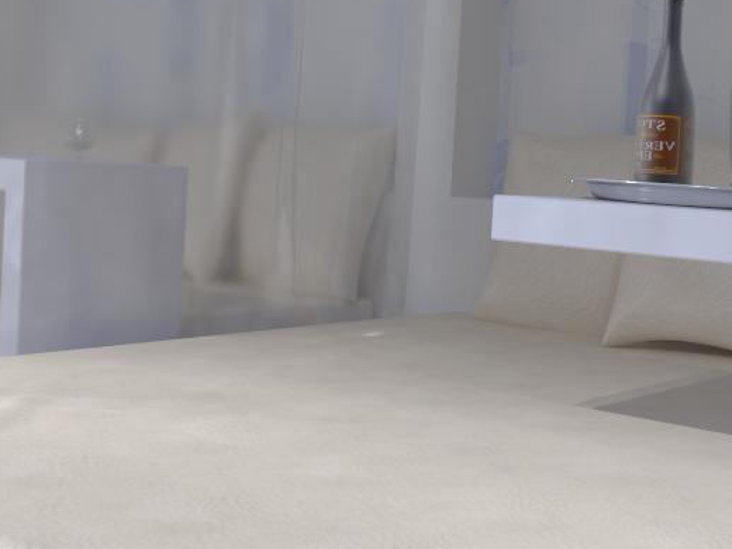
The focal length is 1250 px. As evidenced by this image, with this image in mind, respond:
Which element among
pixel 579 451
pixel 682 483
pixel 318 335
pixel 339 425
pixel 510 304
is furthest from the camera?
pixel 510 304

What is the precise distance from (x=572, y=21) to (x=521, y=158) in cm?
47

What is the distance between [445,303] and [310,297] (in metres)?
0.47

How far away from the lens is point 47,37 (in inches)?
97.8

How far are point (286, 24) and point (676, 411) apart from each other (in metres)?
1.42

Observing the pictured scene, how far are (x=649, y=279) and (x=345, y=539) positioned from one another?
1.58m

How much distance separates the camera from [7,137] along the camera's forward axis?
8.11ft

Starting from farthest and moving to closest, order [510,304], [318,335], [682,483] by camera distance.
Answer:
1. [510,304]
2. [318,335]
3. [682,483]

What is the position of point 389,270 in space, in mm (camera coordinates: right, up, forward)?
(64, 10, 3362)

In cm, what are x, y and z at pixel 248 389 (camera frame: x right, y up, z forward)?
(-19, -19, 210)

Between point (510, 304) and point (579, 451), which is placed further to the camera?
point (510, 304)

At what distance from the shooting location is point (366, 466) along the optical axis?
5.24 ft

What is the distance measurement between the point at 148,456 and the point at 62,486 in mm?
165

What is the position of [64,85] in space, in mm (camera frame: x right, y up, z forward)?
(-594, 377, 2531)

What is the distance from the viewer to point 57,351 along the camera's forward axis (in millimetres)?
2546

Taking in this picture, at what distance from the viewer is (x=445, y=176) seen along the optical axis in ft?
11.1

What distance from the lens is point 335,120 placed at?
3141 mm

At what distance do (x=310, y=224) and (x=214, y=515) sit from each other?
5.84ft

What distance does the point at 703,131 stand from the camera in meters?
3.09

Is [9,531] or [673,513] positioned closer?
[9,531]

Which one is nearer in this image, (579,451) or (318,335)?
(579,451)

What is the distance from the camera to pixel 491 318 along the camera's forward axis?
3109mm

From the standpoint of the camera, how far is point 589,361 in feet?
8.40
